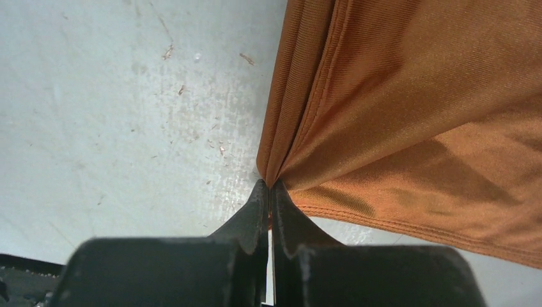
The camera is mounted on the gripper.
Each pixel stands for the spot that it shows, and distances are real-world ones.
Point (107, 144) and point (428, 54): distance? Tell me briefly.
About 0.17 m apart.
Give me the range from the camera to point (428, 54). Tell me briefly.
Roughly 0.12 m from the viewpoint.
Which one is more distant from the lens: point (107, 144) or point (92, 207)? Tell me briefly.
Point (92, 207), it's more distant.
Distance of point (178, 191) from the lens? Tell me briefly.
Roughly 0.18 m.
